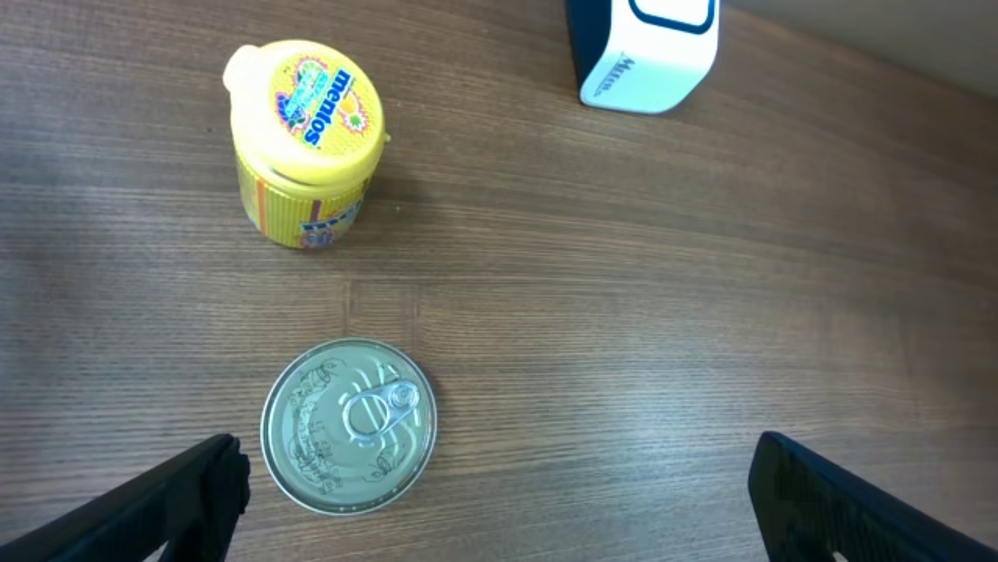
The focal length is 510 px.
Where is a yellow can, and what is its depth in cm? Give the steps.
Position in the image: (309, 135)
Opposite edges: (236, 153), (384, 130)
Size in the image = √((384 − 236)² + (153 − 130)²) = 150 px
Actual size ≈ 5.4 cm
Depth = focal length × actual size ÷ size in the image = 510 × 5.4 ÷ 150 = 18.4 cm
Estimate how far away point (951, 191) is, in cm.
54.1
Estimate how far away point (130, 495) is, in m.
0.069
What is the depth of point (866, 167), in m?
0.486
